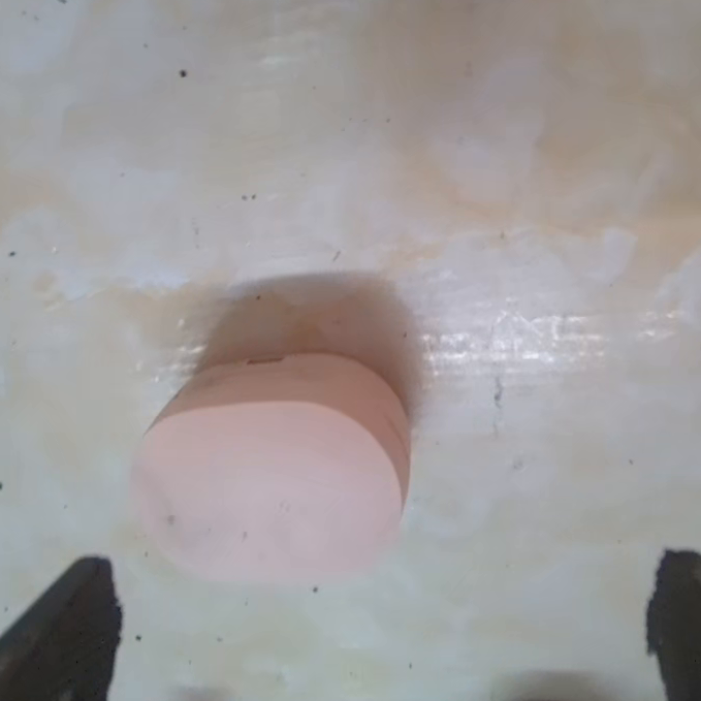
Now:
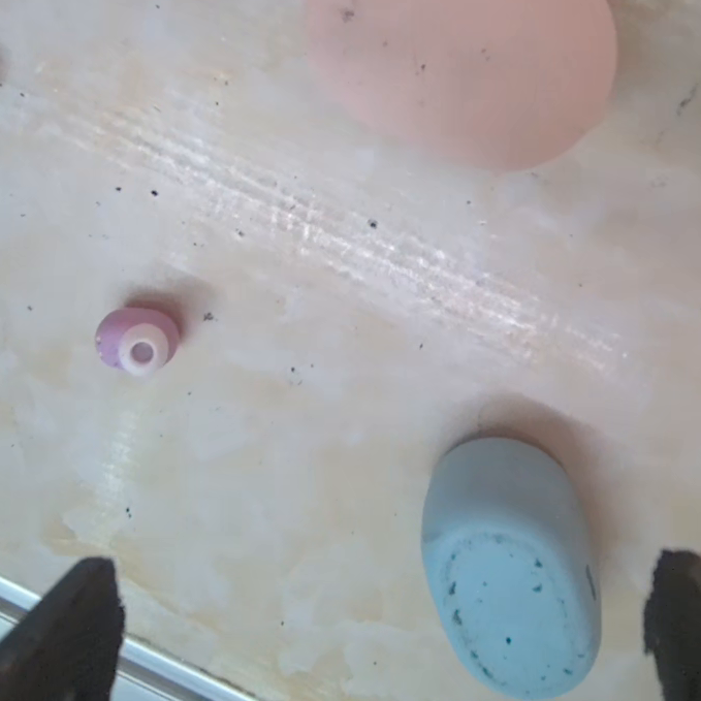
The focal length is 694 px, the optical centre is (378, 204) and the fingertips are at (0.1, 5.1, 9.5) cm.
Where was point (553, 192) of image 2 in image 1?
[439, 506]
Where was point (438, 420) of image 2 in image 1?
out of view
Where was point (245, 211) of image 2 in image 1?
[213, 621]
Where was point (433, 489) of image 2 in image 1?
out of view
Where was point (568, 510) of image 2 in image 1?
out of view
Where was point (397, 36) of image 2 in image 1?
[214, 521]
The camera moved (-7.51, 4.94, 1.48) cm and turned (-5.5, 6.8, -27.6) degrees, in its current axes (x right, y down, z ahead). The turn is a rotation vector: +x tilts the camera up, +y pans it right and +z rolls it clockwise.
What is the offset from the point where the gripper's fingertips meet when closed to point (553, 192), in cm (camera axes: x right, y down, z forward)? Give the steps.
Match in image 1: (439, 506)
Lens distortion: small
Without the rotation = (439, 506) rotated by (5.5, -6.8, 27.6) degrees = (232, 409)
Parallax in x = 232 - 553 = -321 px
Pixels from centre = 232 - 378 = -146 px
Depth = (focal length * move right - pixels from centre * move ahead) / parallax = (694 * (-7.51) - (-146) * 1.48) / (-321) = (-5211.94 - (-216.08)) / (-321) = -4995.86 / (-321) = 15.6 cm
Right of the camera = (x - centre x) * depth / focal length = (553 - 378) * 15.6 / 694 = 3.9 cm
Down from the camera = (y - centre y) * depth / focal length = (192 - 204) * 15.6 / 694 = -0.3 cm
From the fingertips = (right, down, depth) - fingertips = (3.9, -0.3, 15.6) - (0.1, 5.1, 9.5) = (3.8, -5.4, 6.1) cm
Would the fingertips close on that exact spot? no
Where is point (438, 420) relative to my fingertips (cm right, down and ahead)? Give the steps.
Match in image 1: out of view, so can't triangulate
Depth ≈ 18.5 cm
Right of the camera ≈ 1.6 cm
Down from the camera ≈ 5.4 cm
From the fingertips = (right, down, depth) - fingertips = (1.6, 5.4, 18.5) - (0.1, 5.1, 9.5) = (1.5, 0.3, 9.0) cm
Would the fingertips close on that exact spot? no
